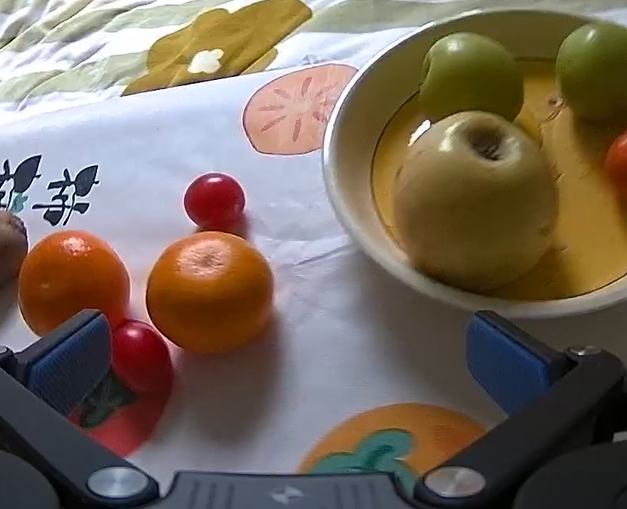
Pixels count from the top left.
Prompt: What's the distance to point (x=350, y=70) from the camera position?
a. 0.368 m
b. 0.066 m
c. 0.117 m
d. 0.208 m
Response: a

Prompt: Check which of point (x=440, y=169) and point (x=463, y=15) is farther from the camera.
a. point (x=440, y=169)
b. point (x=463, y=15)
Response: b

Prompt: How far apart, point to point, are point (x=173, y=427) and point (x=463, y=15)?
a. 0.530 m
b. 1.016 m
c. 0.144 m
d. 0.276 m
Response: d

Prompt: Between point (x=395, y=62) and point (x=440, y=169), how far is it?
a. 0.124 m
b. 0.195 m
Response: a

Prompt: For point (x=535, y=291) and point (x=395, y=62), which is farther from the camera?
a. point (x=395, y=62)
b. point (x=535, y=291)
Response: a

Prompt: Give the 3D distance separating point (x=621, y=342) and point (x=535, y=291).
a. 0.087 m
b. 0.046 m
c. 0.025 m
Response: b

Prompt: I'm trying to figure out if point (x=621, y=342) or point (x=173, y=427) is closer to the camera. Which?
a. point (x=173, y=427)
b. point (x=621, y=342)
Response: b

